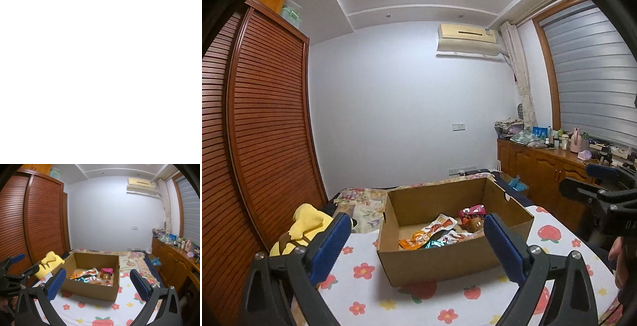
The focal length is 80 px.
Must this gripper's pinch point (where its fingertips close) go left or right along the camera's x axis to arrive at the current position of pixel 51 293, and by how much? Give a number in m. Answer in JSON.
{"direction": "left", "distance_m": 0.051}

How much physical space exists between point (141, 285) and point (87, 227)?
2176mm

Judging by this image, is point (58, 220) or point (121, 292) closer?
point (121, 292)

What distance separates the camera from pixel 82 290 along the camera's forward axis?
0.28m

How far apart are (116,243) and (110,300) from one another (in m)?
1.92

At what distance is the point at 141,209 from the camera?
1.62 meters

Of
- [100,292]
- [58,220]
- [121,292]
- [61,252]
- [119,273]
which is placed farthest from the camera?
[61,252]

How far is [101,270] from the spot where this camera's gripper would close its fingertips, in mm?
334

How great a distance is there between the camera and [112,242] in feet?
6.95

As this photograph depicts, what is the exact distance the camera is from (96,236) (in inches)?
85.59

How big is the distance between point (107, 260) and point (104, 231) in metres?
1.69

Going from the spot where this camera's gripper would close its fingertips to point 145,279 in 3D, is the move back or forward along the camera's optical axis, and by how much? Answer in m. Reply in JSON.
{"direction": "back", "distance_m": 0.055}

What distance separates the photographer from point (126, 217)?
1809 millimetres

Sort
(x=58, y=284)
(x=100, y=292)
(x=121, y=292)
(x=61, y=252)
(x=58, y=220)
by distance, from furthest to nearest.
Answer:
(x=61, y=252) → (x=58, y=220) → (x=121, y=292) → (x=100, y=292) → (x=58, y=284)

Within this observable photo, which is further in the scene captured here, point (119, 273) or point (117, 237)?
point (117, 237)

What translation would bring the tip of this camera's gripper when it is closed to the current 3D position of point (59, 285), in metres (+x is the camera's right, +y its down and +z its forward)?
(-0.051, 0.014, -0.049)

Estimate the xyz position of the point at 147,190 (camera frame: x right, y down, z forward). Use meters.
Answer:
(1.263, -1.441, 1.249)

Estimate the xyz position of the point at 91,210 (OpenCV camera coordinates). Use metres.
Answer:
(-0.181, -0.993, 1.942)

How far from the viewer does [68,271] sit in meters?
0.43

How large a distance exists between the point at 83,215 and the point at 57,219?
1.09 metres

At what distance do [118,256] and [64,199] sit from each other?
224.6 cm

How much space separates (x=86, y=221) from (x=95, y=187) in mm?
1046

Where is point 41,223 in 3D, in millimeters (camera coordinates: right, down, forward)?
(-738, -303, 766)

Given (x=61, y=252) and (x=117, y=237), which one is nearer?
(x=61, y=252)

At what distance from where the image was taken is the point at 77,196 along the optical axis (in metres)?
1.87

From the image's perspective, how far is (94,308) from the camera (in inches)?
9.59

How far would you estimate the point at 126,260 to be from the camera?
115.9 cm
